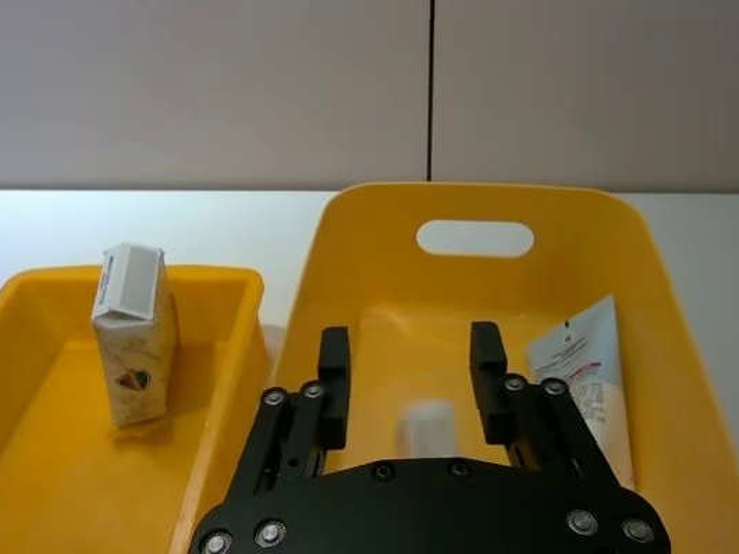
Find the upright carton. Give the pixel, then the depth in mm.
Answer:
[131, 334], 310 mm

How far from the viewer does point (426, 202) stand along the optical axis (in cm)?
36.7

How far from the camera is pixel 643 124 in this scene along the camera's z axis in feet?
1.559

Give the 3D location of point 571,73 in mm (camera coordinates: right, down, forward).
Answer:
(170, -172, 448)

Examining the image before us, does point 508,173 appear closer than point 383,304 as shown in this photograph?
No

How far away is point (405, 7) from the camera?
42.5 cm

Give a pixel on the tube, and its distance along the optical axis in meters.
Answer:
[585, 377], 0.335 meters

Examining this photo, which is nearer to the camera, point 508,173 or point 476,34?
point 476,34

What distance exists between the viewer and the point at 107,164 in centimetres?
56.5

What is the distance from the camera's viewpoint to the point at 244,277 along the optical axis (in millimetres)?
372

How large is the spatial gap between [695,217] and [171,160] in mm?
513

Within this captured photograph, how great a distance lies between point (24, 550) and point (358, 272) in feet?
0.857

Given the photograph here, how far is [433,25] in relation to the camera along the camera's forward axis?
43.0cm

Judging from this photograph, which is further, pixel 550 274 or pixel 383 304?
pixel 383 304

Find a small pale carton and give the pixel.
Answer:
[427, 428]

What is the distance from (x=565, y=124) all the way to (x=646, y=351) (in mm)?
251

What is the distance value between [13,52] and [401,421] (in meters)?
0.458

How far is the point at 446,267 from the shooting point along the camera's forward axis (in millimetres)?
404

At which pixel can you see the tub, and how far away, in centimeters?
(359, 230), 37.9 centimeters

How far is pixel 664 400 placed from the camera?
0.287m

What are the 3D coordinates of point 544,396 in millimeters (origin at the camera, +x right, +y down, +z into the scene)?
(47, 32, 146)
